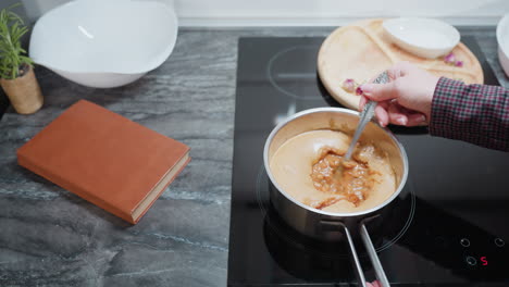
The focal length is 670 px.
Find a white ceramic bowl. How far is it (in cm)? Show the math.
Location: (422, 36)
Endpoints: (384, 28), (457, 42)
Span in pixels = √((457 - 384)² + (42 - 28)²) = 74 px
True span ≈ 11.4 cm
Depth = focal length × true span / span in pixels = 670 × 11.4 / 74 = 103.2 cm
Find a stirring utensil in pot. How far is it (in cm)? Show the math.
Location: (362, 123)
Endpoints: (338, 175), (386, 71)
Span in pixels = √((386 - 338)² + (175 - 71)²) = 115 px
True span ≈ 14.2 cm
Depth = focal length × true span / span in pixels = 670 × 14.2 / 115 = 82.7 cm
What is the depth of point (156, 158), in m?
0.84
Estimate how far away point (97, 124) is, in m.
0.88
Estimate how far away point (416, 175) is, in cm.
86.7
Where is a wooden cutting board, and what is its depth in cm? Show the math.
Location: (376, 58)
Endpoints: (318, 58), (479, 64)
Span in pixels = √((479 - 318)² + (64 - 58)²) = 161 px
True span ≈ 24.2 cm
Depth = focal length × true span / span in pixels = 670 × 24.2 / 161 = 100.7 cm
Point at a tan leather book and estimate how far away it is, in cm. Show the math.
Location: (104, 159)
Endpoints: (28, 141), (176, 174)
Span in pixels = √((176 - 28)² + (174 - 141)²) = 152 px
True span ≈ 19.0 cm
Depth = focal length × true span / span in pixels = 670 × 19.0 / 152 = 83.8 cm
